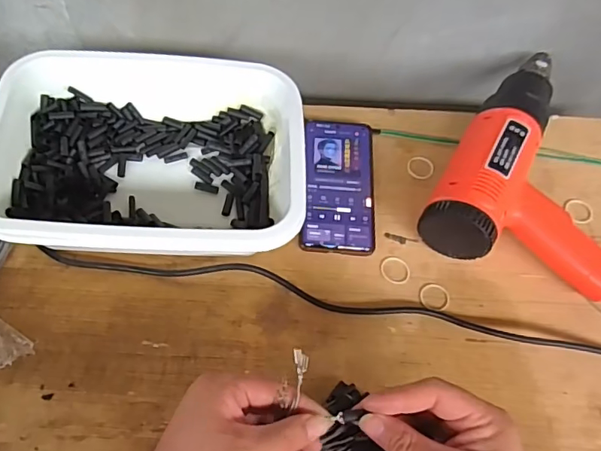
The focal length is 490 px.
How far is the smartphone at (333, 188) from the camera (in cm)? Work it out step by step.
Edges: (341, 122), (335, 252)
Real size across the line of sight ~ 14.0 cm
Apparent size = sqrt((341 - 335)**2 + (252 - 122)**2) = 130 px
Distance from the camera = focal length * real size / apparent size = 490 * 14.0 / 130 = 52.8 cm
